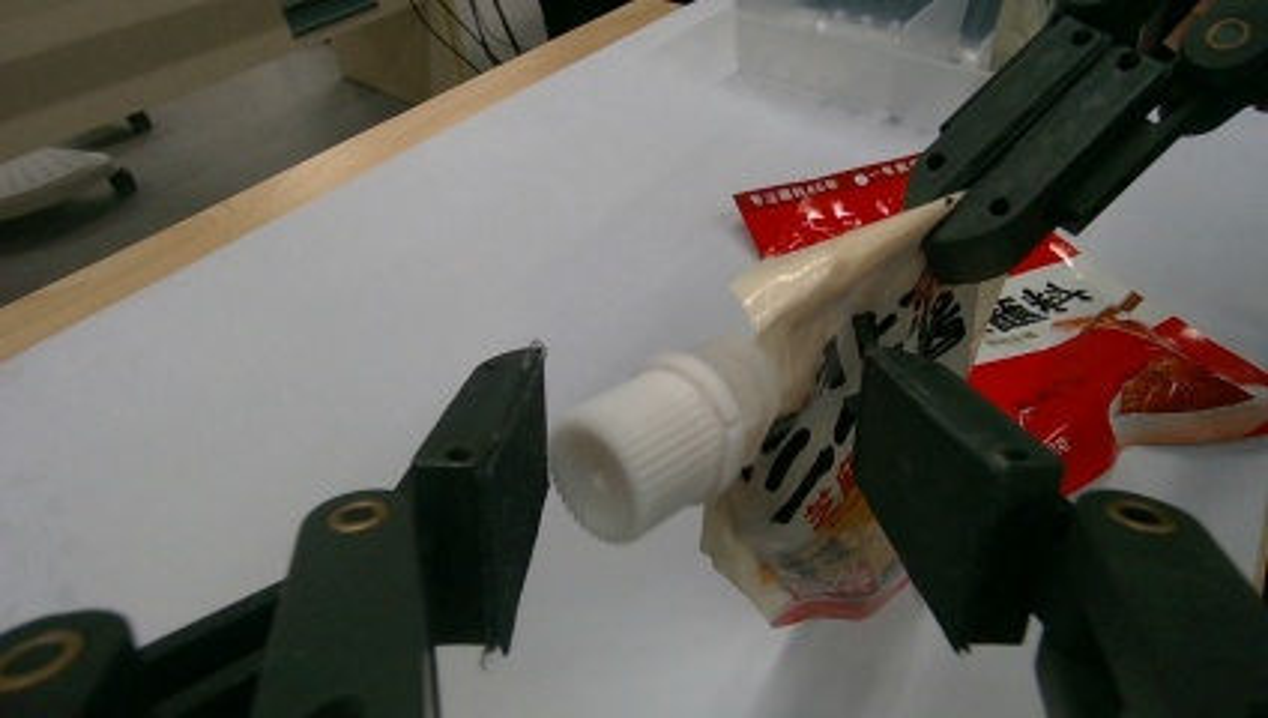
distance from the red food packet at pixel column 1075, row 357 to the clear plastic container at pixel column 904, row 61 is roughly 24.9 cm
